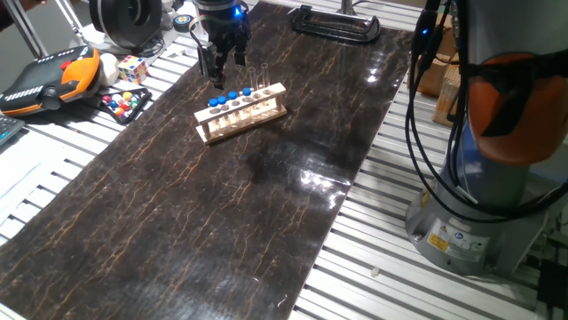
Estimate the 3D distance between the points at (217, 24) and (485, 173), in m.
0.489
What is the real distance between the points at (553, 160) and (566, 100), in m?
0.072
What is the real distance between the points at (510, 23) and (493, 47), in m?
0.030
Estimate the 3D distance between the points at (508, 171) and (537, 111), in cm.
8.3
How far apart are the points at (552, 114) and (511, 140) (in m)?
0.050
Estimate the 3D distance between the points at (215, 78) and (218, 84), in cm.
1.7
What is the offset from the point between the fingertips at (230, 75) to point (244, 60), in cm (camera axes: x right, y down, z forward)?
2.8, -3.4, 1.3
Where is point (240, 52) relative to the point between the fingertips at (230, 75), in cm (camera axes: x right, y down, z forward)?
1.9, -4.7, 0.5
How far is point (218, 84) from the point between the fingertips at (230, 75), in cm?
5.2
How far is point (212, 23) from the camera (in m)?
0.712
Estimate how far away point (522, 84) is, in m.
0.457
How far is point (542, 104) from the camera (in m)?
0.456
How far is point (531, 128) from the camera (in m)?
0.468
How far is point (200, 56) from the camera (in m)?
0.735
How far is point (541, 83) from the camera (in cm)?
45.0
